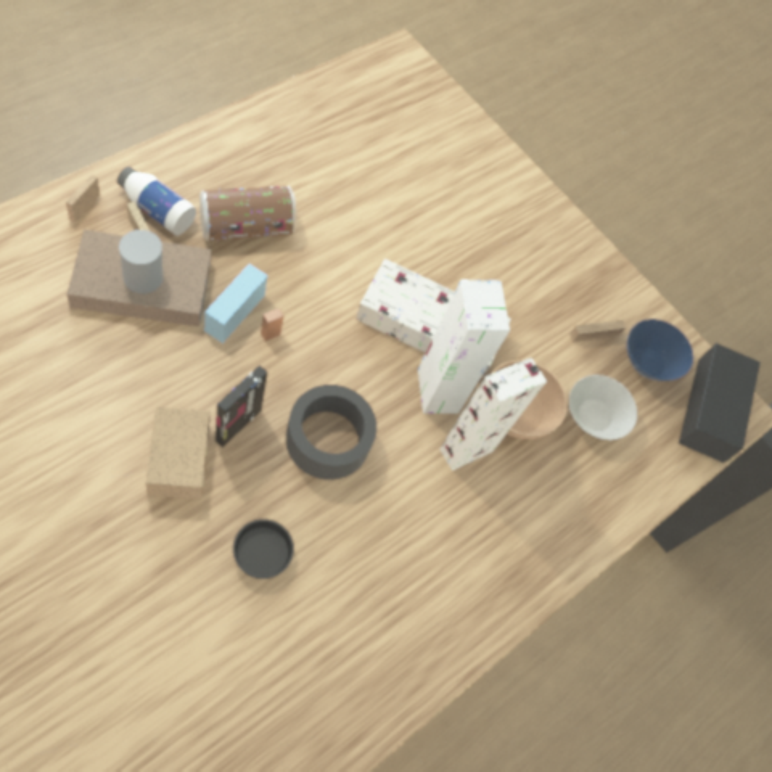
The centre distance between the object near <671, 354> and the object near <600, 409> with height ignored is 12.6 cm.
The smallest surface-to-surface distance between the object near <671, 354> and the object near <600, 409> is 3.4 cm.
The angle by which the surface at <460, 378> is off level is 90 deg.
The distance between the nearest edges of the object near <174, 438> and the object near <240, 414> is 0.8 cm.
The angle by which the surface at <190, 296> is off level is 0 deg.
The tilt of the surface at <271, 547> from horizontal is 0 deg.
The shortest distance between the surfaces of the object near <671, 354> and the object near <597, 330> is 1.3 cm.
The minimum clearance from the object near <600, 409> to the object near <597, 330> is 6.8 cm.
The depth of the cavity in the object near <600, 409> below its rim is 2.6 cm.
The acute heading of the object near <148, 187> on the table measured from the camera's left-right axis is 36 deg.
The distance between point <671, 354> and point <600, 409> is 14.2 cm.
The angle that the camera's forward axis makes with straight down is 29 deg.
